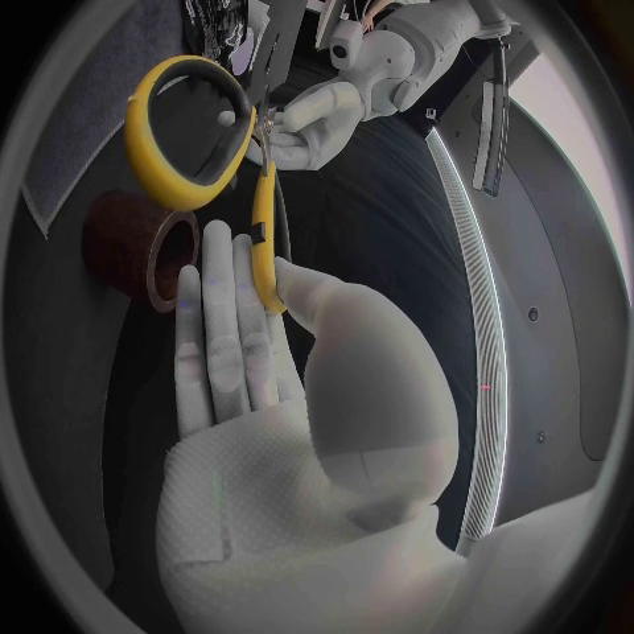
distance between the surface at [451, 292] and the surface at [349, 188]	97.6 centimetres
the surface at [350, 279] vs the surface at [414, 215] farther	the surface at [414, 215]
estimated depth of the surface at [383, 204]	101.5 centimetres
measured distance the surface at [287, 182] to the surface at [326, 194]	21.2 centimetres
